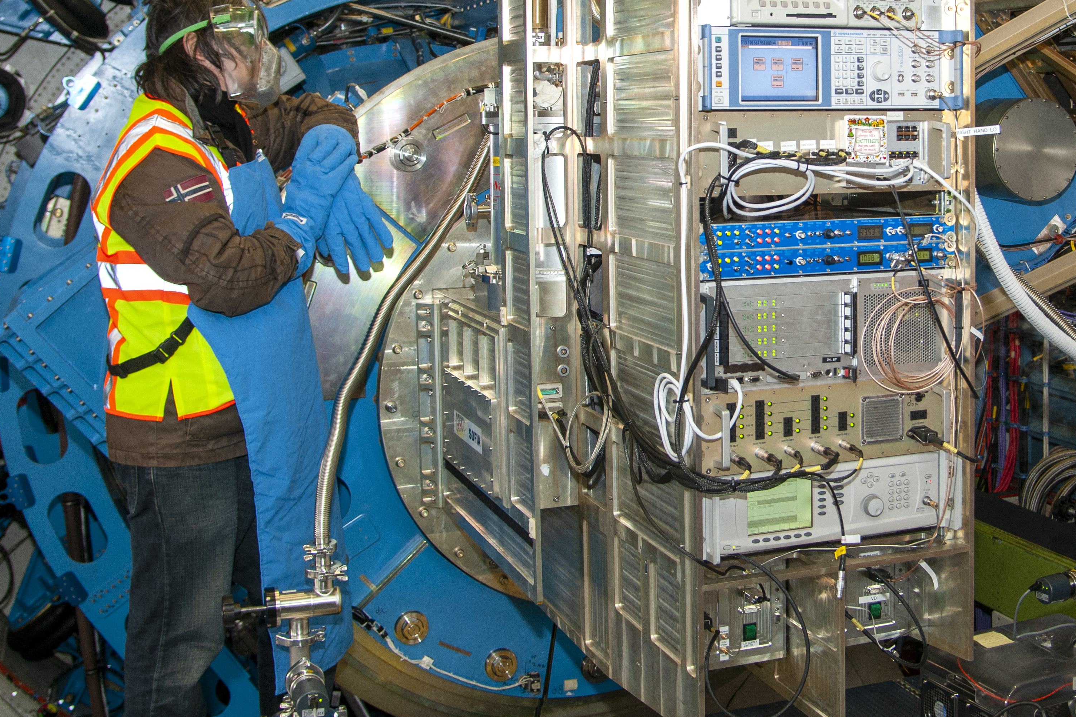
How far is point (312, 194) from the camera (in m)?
2.665
